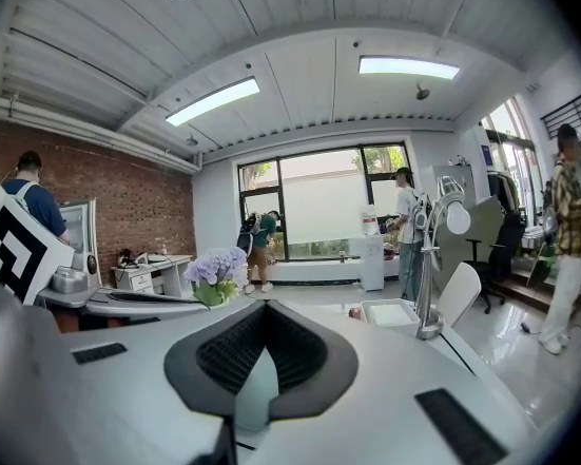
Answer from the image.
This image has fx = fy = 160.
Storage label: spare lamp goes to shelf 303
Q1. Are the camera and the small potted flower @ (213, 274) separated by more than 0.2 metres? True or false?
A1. true

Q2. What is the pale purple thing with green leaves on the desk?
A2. It is a bunch of flowers.

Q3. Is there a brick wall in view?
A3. Yes, on the left.

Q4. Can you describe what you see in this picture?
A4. I see a bright office with a brick wall, large windows, several people standing around, and a desk in front of me with purple flowers and a silver lamp-like object on it.

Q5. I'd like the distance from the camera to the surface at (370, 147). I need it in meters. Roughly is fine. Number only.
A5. 2.8

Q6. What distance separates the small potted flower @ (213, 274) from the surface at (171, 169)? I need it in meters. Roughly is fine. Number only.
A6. 3.5

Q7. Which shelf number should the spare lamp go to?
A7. Shelf 303.

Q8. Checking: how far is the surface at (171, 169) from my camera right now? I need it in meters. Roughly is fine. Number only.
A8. 2.5

